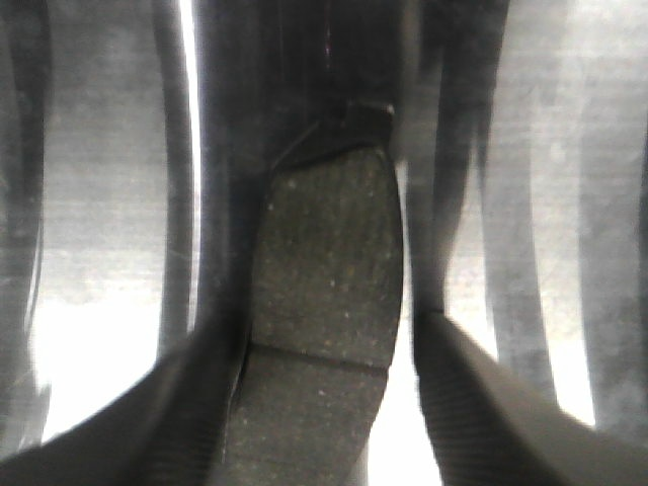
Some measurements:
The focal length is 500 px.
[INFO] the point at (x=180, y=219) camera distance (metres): 0.130
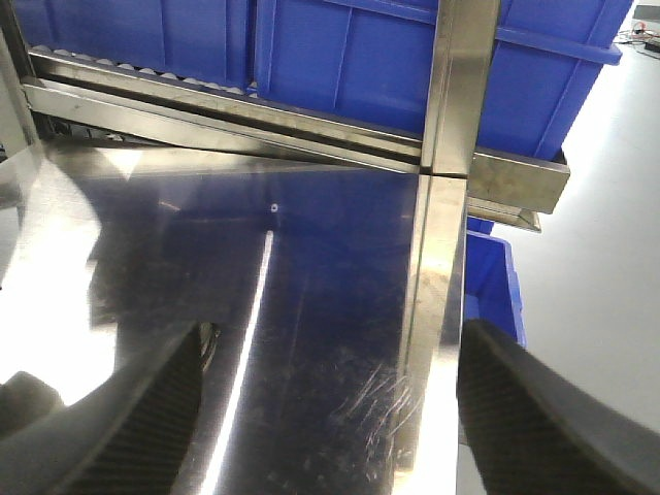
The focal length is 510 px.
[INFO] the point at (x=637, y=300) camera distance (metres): 1.541
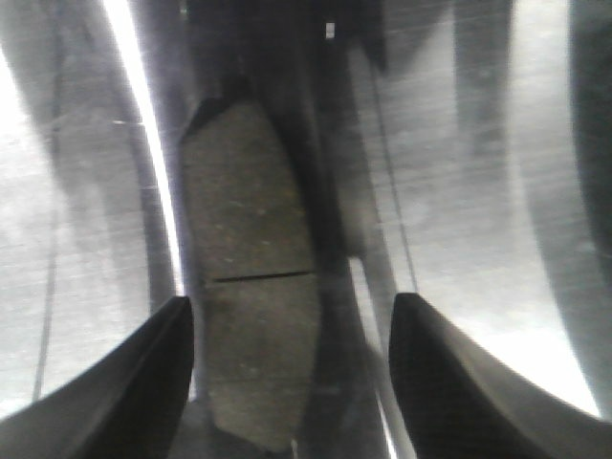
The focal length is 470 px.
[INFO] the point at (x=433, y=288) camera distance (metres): 0.155
